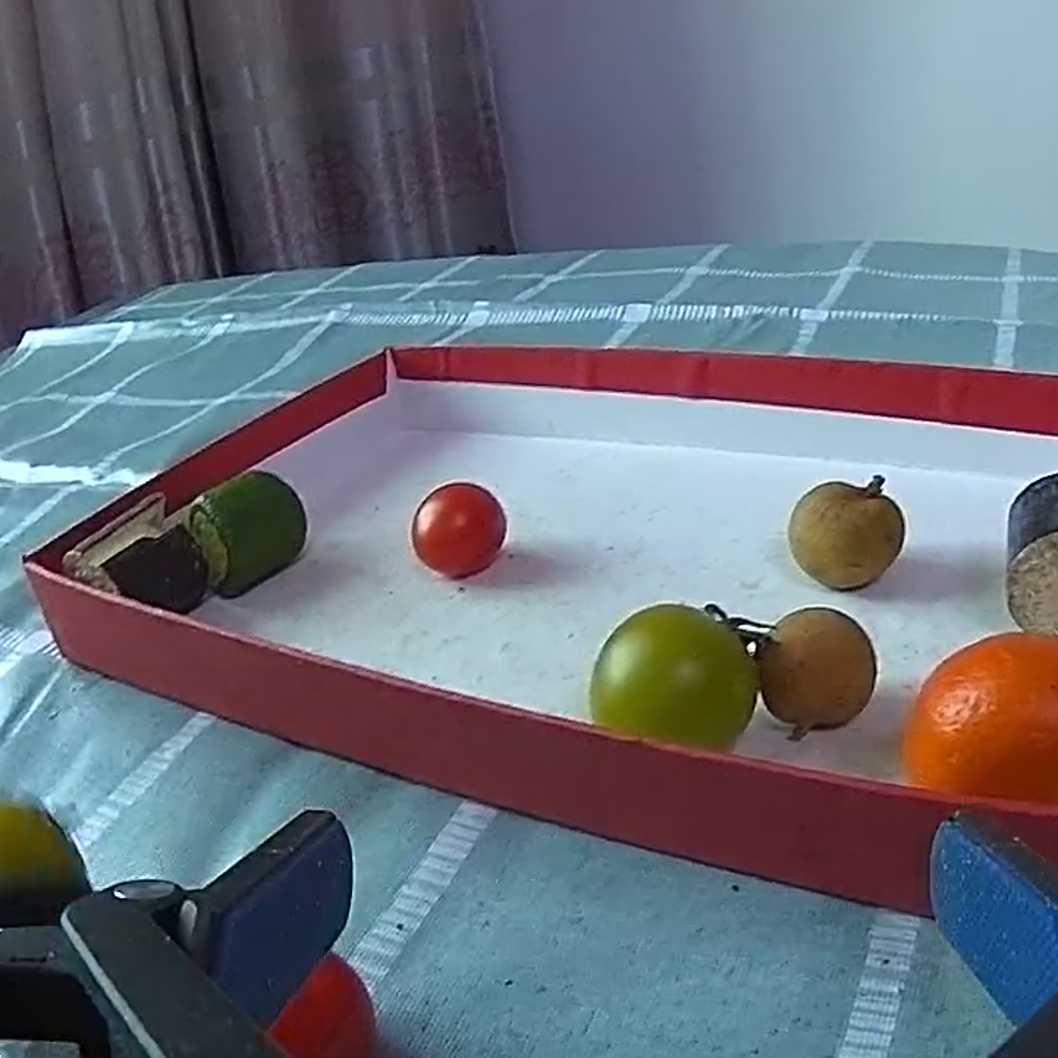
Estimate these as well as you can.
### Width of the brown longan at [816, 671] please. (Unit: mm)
26

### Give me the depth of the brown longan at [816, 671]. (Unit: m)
0.227

